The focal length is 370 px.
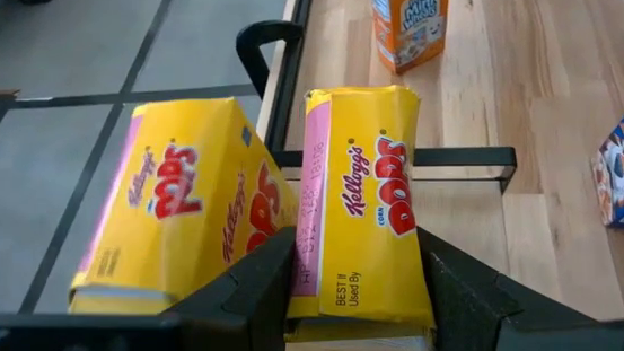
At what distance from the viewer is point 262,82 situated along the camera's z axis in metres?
0.579

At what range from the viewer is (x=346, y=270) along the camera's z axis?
0.081 m

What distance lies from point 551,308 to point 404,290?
2.8 cm

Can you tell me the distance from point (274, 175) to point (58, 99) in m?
2.497

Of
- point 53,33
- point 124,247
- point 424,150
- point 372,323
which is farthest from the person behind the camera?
point 53,33

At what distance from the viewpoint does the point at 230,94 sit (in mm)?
1809

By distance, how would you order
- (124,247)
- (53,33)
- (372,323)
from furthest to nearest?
(53,33) → (124,247) → (372,323)

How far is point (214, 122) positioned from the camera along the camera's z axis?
12.5 centimetres

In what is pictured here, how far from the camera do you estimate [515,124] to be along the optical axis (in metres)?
0.391

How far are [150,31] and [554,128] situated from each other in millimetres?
2403

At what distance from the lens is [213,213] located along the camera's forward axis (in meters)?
0.114

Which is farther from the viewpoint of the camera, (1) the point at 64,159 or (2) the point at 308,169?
(1) the point at 64,159

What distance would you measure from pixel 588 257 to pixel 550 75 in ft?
0.703

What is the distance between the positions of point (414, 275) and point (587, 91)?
0.429 meters

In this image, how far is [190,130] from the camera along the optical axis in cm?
12.2

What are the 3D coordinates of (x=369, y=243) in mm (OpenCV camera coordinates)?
(13, 15, 83)

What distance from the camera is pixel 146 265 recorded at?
100 mm

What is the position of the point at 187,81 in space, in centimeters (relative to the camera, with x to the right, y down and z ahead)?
(-64.9, -49.0, 193.3)

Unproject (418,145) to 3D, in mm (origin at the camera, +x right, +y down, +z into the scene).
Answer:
(120, -34, 410)

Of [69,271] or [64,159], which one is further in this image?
[64,159]

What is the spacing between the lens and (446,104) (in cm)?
42.6

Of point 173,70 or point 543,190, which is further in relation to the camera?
point 173,70
